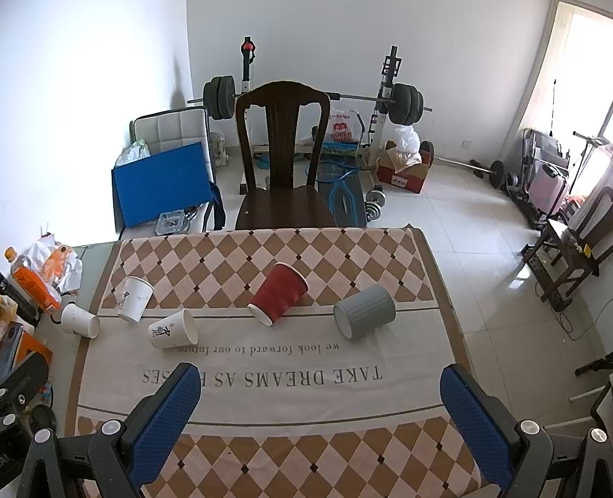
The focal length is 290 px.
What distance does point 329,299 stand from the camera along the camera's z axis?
2.013 ft

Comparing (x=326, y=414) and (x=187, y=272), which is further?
(x=187, y=272)

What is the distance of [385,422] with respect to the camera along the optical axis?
434mm

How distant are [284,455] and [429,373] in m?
0.325

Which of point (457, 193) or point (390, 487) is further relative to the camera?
point (457, 193)

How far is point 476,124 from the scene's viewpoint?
7.240ft

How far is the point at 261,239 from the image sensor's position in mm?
724

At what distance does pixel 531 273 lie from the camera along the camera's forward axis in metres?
1.652

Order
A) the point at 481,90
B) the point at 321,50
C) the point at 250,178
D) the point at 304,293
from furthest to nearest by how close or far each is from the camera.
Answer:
1. the point at 481,90
2. the point at 321,50
3. the point at 250,178
4. the point at 304,293

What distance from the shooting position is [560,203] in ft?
6.057

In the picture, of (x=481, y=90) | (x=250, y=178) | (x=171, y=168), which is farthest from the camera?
(x=481, y=90)

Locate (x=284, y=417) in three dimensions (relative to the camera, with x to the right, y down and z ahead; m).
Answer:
(-0.042, 0.292, 0.439)

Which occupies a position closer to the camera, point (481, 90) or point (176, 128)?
point (176, 128)

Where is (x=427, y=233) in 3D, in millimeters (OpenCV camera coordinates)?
(814, -117, 1825)

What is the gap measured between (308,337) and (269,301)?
4.21 inches

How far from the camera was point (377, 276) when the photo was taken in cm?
66.0

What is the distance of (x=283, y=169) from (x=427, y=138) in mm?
1726

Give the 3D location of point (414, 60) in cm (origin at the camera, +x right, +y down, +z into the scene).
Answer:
(81.7, -152.9, 179.9)

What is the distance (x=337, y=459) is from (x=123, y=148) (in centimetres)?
144.4

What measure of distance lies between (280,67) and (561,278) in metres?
2.479

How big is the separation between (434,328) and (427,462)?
0.292 metres

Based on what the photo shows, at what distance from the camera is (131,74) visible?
1023mm

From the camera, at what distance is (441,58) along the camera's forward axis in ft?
5.767
